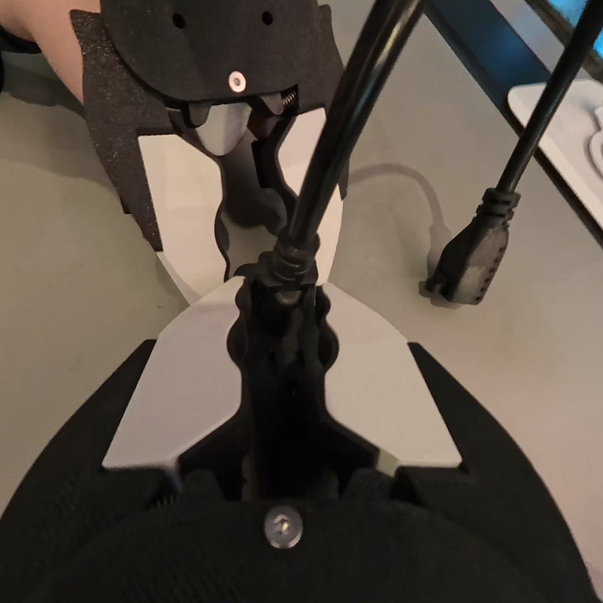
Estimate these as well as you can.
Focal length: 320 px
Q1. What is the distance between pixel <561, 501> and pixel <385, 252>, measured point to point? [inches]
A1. Best guess: 6.6 inches.

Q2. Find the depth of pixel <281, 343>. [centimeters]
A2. 14.2 centimeters or so.

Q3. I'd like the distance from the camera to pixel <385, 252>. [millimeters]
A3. Roughly 213 millimeters from the viewpoint.

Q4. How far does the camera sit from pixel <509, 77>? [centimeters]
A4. 33.6 centimeters or so.

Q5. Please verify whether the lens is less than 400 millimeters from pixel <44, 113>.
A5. Yes.

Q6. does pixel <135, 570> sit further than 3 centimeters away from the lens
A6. Yes.

